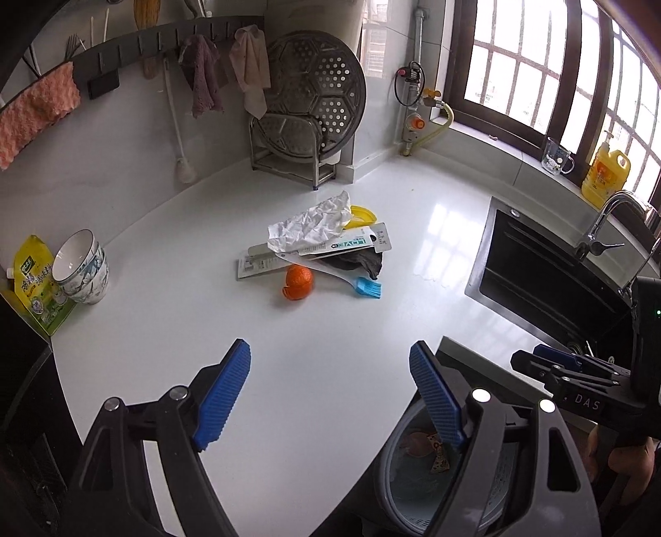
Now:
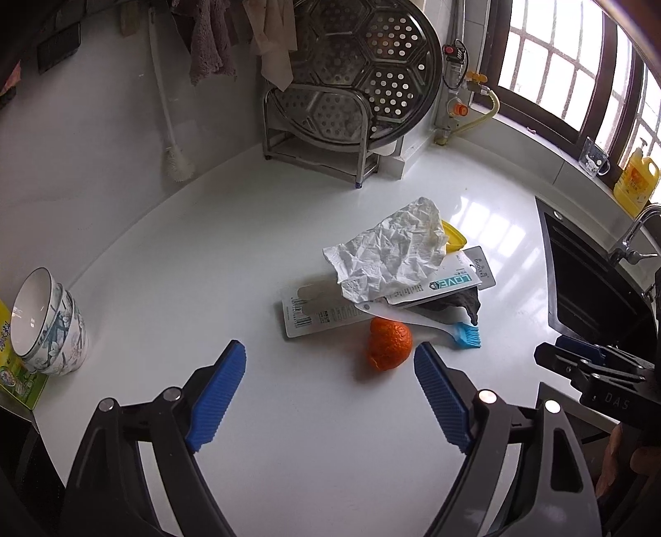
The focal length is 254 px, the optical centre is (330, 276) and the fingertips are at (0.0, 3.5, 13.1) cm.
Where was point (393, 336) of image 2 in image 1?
[296, 273]
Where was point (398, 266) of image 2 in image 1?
[308, 232]
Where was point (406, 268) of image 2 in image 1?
[315, 233]
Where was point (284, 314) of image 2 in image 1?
[238, 265]
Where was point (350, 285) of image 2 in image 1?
[273, 241]
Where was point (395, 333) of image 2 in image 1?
[298, 272]
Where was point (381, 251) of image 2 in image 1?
[303, 225]
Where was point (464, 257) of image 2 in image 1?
[368, 230]
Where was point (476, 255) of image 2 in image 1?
[379, 228]
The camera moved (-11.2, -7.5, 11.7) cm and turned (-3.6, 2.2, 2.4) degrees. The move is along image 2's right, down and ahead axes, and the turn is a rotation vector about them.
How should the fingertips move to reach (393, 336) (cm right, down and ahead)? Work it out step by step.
Match in image 1: (296, 273)
Lens distortion: small
Corrected for the turn = (296, 273) rotated by (3.6, -2.2, -2.4) degrees = (285, 259)
Shift in x = 285 - 393 = -108 px
Pixels from centre = 285 - 330 = -45 px
Depth = (focal length * move right - pixels from centre * move ahead) / shift = (254 * (-11.2) - (-45) * 11.7) / (-108) = (-2844.8 - (-526.5)) / (-108) = -2318.3 / (-108) = 21.5 cm
Right of the camera ~ 5.5 cm
Down from the camera ~ 5.3 cm
Offset = (right, down, depth) - fingertips = (5.5, 5.3, 21.5) - (0.0, 3.5, 13.1) = (5.5, 1.8, 8.4) cm
Between the fingers? no
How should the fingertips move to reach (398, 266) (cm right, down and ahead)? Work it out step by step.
Match in image 1: (308, 232)
Lens distortion: small
Corrected for the turn = (308, 232) rotated by (3.6, -2.2, -2.4) degrees = (296, 216)
Shift in x = 296 - 398 = -102 px
Pixels from centre = 296 - 330 = -34 px
Depth = (focal length * move right - pixels from centre * move ahead) / shift = (254 * (-11.2) - (-34) * 11.7) / (-102) = (-2844.8 - (-397.8)) / (-102) = -2447 / (-102) = 24.0 cm
Right of the camera ~ 6.6 cm
Down from the camera ~ -1.0 cm
Offset = (right, down, depth) - fingertips = (6.6, -1.0, 24.0) - (0.0, 3.5, 13.1) = (6.6, -4.5, 10.9) cm
Between the fingers? no
